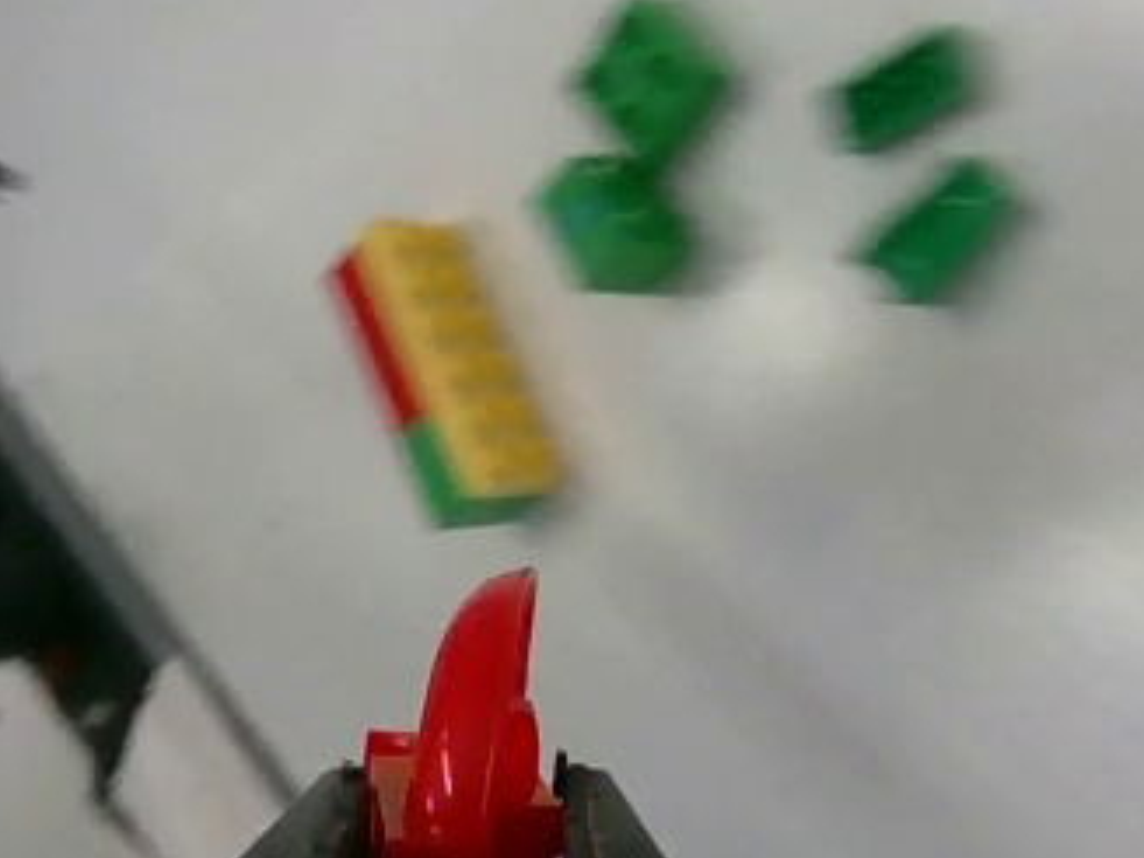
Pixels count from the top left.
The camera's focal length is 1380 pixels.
For a two-finger grasp, how wide is the green brick seen at 652,75?
A: 3.9cm B: 5.8cm C: 2.6cm
=> A: 3.9cm
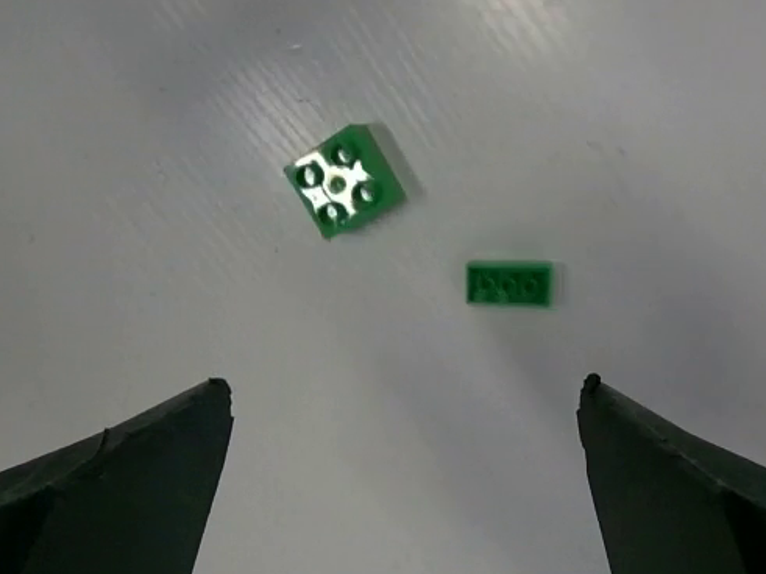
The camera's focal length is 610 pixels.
For a two-finger grasp, how wide is the tiny green lego seen at 343,180?
A: 2.0cm B: 3.4cm
=> B: 3.4cm
